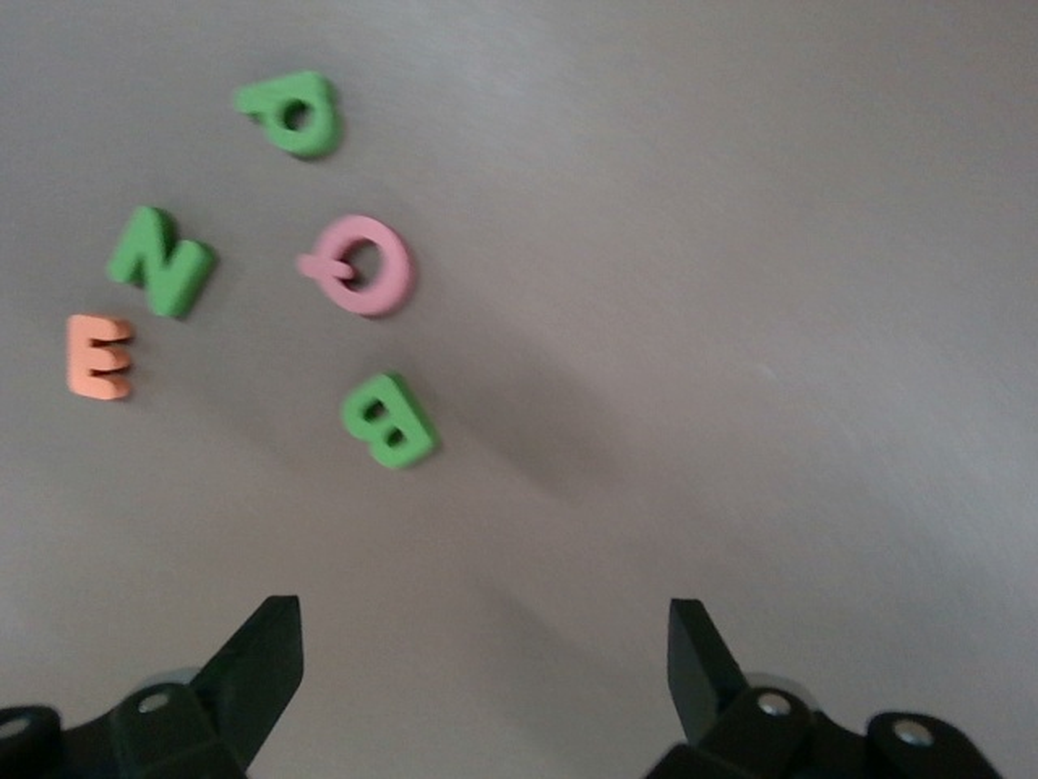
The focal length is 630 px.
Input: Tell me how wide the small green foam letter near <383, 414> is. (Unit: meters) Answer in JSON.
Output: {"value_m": 0.024}
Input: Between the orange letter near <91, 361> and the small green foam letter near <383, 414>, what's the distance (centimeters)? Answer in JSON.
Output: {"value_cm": 11.8}
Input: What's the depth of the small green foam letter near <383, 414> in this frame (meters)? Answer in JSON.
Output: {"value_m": 0.228}
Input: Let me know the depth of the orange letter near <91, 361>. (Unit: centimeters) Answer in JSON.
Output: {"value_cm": 24.0}
